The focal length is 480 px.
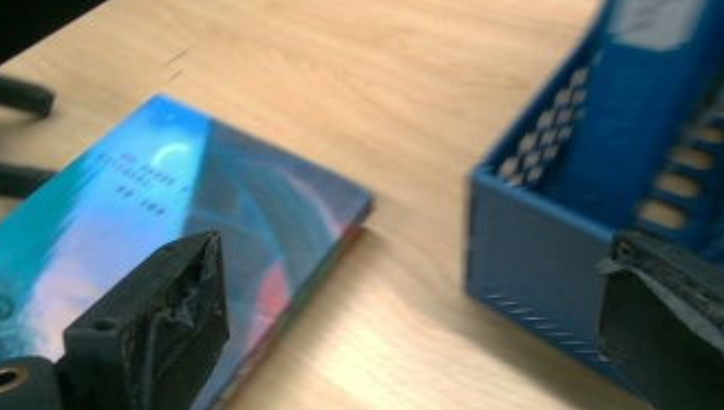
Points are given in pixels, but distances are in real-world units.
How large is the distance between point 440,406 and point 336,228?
0.096 metres

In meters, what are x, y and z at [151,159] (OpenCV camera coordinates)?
(-0.122, -0.026, 0.278)

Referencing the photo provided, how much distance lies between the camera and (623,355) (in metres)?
0.085

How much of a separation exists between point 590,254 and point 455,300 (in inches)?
3.66

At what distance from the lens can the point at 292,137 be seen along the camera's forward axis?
1.071 ft

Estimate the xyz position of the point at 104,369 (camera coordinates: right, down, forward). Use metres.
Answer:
(-0.034, 0.022, 0.062)

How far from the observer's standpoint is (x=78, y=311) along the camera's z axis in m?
0.222

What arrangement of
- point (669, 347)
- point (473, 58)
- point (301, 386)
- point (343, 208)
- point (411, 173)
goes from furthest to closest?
point (473, 58) > point (411, 173) > point (343, 208) > point (301, 386) > point (669, 347)

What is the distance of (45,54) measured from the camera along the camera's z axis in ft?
1.443

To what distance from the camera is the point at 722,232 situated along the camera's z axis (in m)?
0.199

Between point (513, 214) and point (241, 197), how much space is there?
0.474 feet

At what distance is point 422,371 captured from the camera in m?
0.218

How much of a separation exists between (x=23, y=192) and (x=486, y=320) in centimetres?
28.8

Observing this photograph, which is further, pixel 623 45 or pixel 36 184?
pixel 36 184

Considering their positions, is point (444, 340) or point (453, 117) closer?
point (444, 340)

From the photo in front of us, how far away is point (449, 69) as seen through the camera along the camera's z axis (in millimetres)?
348

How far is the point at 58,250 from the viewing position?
24.6 cm
